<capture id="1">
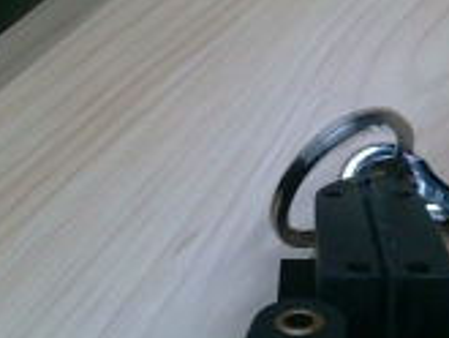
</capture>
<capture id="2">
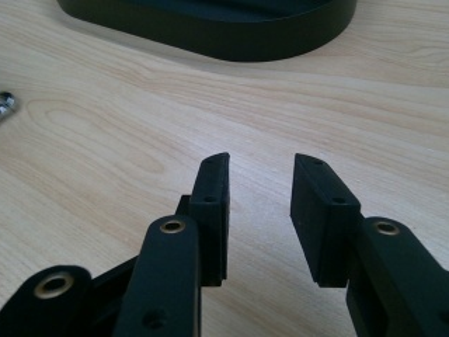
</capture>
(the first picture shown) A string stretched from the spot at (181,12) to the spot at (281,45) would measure 1 inch.
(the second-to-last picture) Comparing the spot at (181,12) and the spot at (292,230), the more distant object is the spot at (181,12).
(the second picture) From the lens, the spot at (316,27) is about 8 inches away.
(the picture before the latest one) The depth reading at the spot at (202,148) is 5 inches.
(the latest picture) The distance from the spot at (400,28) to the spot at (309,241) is 8 inches.
